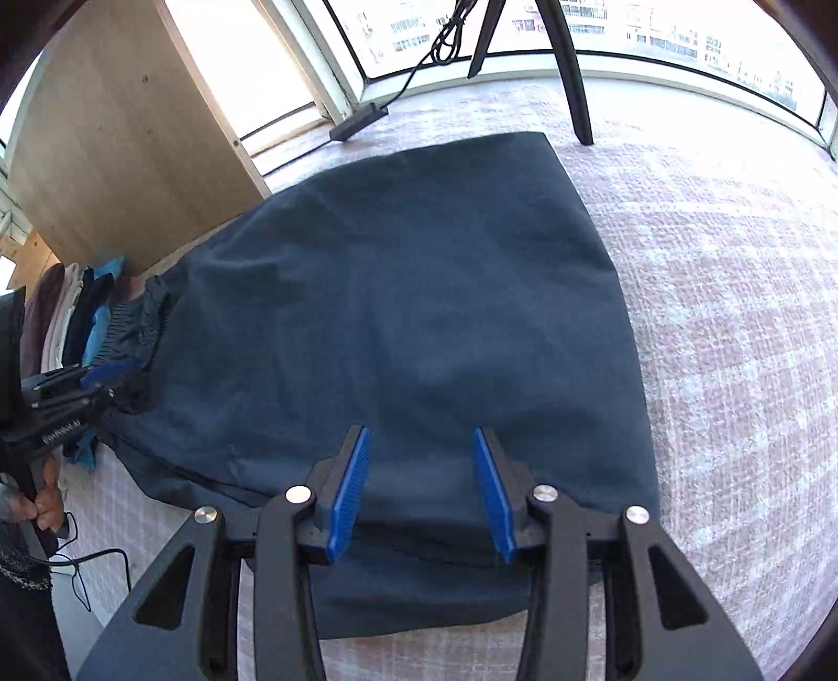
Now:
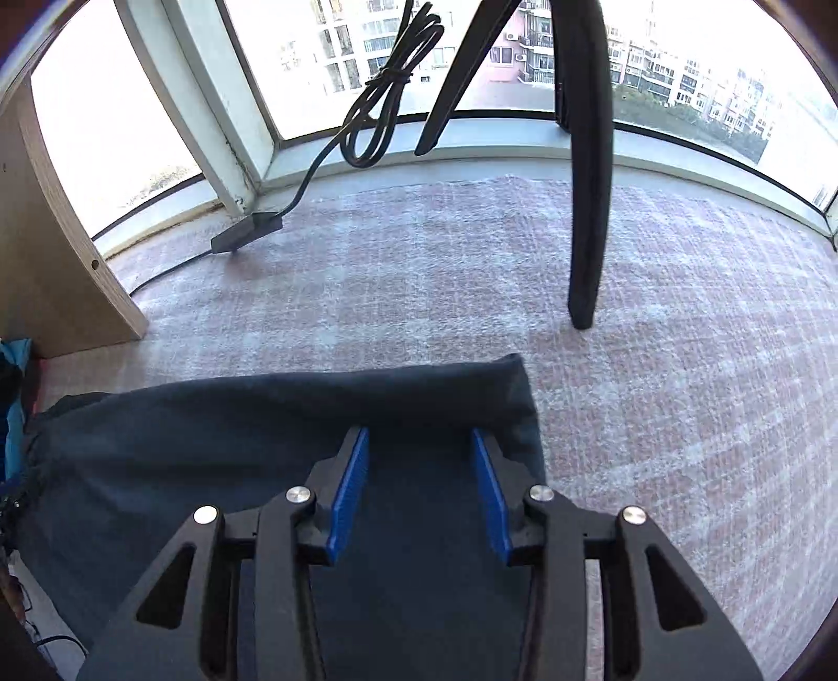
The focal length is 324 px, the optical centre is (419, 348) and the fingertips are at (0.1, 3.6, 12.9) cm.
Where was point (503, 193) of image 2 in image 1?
[531, 93]
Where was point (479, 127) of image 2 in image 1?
[509, 60]
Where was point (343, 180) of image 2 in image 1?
[420, 97]
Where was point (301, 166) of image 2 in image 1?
[386, 92]
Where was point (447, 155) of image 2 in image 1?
[489, 78]
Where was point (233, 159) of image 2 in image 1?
[338, 86]
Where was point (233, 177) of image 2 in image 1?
[339, 97]
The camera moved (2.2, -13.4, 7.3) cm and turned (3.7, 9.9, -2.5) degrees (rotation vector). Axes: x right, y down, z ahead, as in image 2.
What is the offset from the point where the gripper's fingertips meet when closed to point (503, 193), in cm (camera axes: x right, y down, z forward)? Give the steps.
Same point in image 1: (531, 93)
Lens distortion: too large to triangulate
Estimated depth ≈ 20.2 cm
Right of the camera ≈ 5.8 cm
Down from the camera ≈ -10.8 cm
From the fingertips = (right, down, depth) - fingertips = (5.8, -10.8, 20.2) - (0.1, 3.6, 12.9) = (5.7, -14.4, 7.3) cm
Between the fingers? no
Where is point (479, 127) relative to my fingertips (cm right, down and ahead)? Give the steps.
Same point in image 1: (509, 60)
Lens distortion: too large to triangulate
Estimated depth ≈ 21.3 cm
Right of the camera ≈ 4.8 cm
Down from the camera ≈ -17.9 cm
From the fingertips = (right, down, depth) - fingertips = (4.8, -17.9, 21.3) - (0.1, 3.6, 12.9) = (4.7, -21.5, 8.4) cm
Between the fingers? no
